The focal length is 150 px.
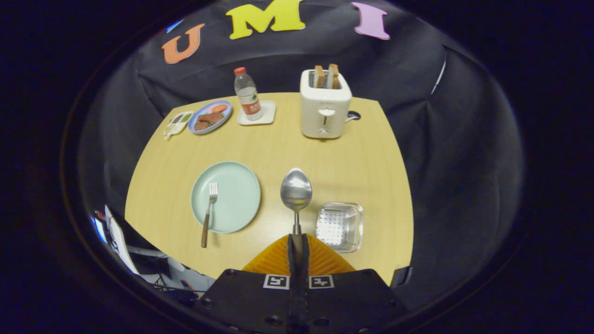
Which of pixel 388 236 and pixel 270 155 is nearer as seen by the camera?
pixel 388 236

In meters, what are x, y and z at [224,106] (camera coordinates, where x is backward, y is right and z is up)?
(-0.523, -0.330, 0.316)

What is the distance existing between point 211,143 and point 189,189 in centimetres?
19.8

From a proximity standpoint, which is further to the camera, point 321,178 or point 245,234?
point 321,178

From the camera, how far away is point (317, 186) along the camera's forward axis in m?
0.38

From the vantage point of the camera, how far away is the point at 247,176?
14.80 inches

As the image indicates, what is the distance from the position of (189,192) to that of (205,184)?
0.245 feet

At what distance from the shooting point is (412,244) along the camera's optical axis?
27.7cm

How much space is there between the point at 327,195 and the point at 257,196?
173 millimetres

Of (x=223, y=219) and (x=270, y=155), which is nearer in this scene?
(x=223, y=219)

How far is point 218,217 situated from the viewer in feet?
1.06

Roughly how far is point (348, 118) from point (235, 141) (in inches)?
16.07

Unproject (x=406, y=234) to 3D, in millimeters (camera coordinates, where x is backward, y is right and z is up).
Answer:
(-296, 290, -200)

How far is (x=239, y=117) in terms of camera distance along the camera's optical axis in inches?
19.56

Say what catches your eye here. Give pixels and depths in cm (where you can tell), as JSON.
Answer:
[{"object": "spoon", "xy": [296, 191], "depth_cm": 15.8}, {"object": "desk", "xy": [278, 144], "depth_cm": 44.3}, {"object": "fork", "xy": [209, 211], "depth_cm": 30.7}, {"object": "plate", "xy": [236, 195], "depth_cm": 35.6}, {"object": "wire cutlery holder", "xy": [339, 226]}]

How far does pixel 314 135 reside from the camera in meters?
0.43

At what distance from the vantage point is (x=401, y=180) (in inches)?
14.89

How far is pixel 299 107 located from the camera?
20.60 inches
